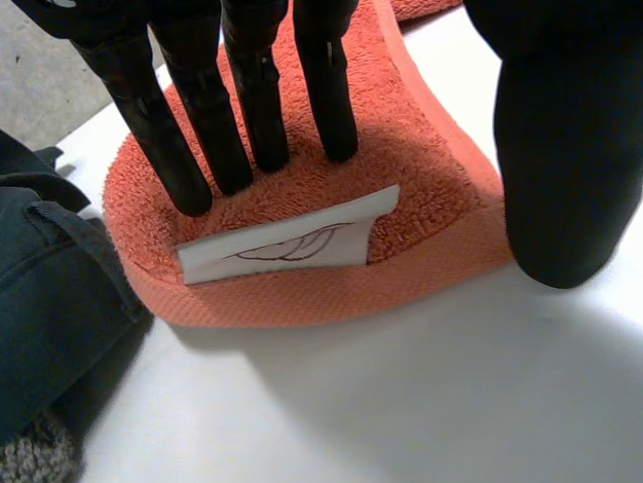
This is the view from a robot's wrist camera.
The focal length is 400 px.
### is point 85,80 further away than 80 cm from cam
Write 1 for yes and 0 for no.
0

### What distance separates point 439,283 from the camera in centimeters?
10 cm

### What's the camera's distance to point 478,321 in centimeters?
9 cm

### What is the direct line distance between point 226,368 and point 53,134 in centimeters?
56 cm

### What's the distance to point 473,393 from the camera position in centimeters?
9 cm

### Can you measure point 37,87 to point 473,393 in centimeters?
63 cm

